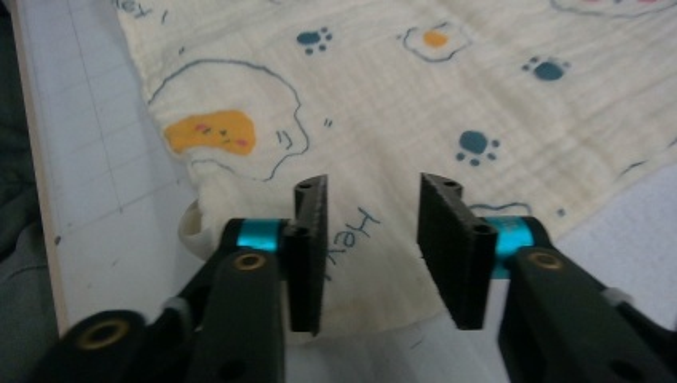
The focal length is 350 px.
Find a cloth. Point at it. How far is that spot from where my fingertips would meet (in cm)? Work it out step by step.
Where the fingertips would meet: pixel (365, 211), depth ≈ 11.2 cm
Cloth: pixel (382, 88), depth ≈ 15.3 cm
Forward = object depth − fingertip depth = 15.3 − 11.2 = 4.1 cm
Right of the fingertips ≈ 1.1 cm
Down from the fingertips ≈ -5.2 cm
Straight-line distance = √(forward² + right² + down²) = √(4.1² + 1.1² + (-5.2)²) = 6.7 cm
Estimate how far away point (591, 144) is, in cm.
13.4
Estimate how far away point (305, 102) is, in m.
0.153
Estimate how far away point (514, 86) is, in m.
0.149
